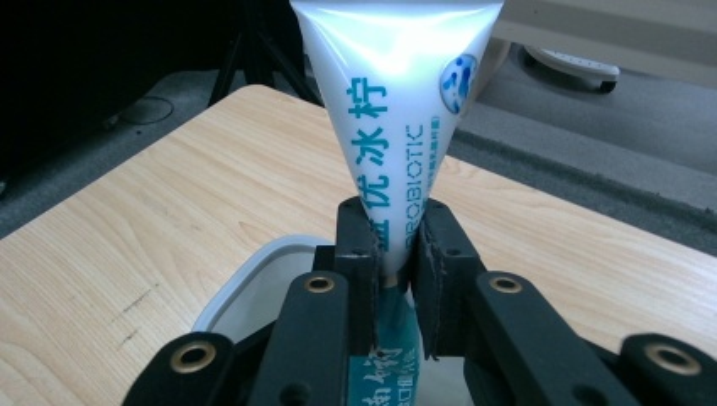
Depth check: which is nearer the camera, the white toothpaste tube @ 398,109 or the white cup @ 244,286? white toothpaste tube
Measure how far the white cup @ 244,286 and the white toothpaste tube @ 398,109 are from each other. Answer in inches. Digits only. 4.9
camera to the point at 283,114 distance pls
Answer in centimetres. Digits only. 43.3
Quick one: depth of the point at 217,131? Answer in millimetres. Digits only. 412
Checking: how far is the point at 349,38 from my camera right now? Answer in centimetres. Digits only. 6.5
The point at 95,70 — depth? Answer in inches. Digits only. 46.2
